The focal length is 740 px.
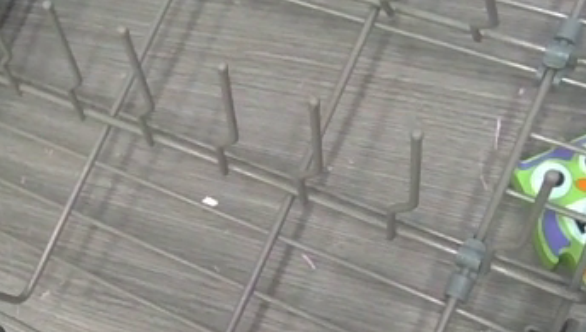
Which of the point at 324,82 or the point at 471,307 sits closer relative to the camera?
the point at 471,307

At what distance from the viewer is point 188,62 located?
16.92 inches

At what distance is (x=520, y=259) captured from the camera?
1.169ft

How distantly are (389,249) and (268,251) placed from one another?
0.061m

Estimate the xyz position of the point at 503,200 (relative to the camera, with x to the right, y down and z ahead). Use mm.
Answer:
(102, 18, 370)

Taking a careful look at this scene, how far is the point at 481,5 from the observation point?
407mm

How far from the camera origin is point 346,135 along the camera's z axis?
398 mm

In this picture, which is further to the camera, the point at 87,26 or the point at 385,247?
the point at 87,26

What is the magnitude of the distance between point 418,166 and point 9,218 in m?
0.234

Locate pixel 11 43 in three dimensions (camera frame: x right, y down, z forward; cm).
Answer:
(-17.6, -7.6, 45.9)

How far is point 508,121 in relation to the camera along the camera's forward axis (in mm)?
384

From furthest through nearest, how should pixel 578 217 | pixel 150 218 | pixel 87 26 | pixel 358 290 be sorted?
pixel 87 26 → pixel 150 218 → pixel 358 290 → pixel 578 217

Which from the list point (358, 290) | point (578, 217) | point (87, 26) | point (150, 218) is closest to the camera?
point (578, 217)

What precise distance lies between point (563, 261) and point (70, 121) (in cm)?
27.9

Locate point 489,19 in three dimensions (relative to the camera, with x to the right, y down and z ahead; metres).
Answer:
(0.098, -0.072, 0.392)

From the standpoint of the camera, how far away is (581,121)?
0.376 metres

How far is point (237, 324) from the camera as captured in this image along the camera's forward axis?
0.360 metres

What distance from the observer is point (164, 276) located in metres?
0.391

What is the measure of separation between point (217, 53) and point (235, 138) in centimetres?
5.5

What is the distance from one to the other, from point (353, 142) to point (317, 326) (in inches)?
3.88

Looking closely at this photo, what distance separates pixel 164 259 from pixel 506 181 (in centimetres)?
17.9

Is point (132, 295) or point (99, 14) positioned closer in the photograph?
point (132, 295)

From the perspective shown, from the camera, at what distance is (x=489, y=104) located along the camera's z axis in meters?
0.388
